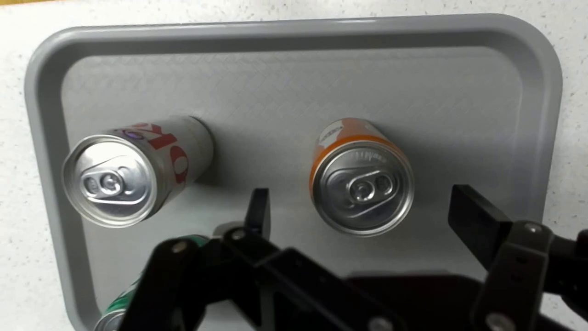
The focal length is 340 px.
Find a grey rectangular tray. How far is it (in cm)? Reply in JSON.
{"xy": [450, 78], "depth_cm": 25.9}
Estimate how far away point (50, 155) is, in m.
0.285
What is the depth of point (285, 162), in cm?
28.4
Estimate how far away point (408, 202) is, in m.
0.177
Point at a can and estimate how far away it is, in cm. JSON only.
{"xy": [362, 178], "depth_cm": 17.3}
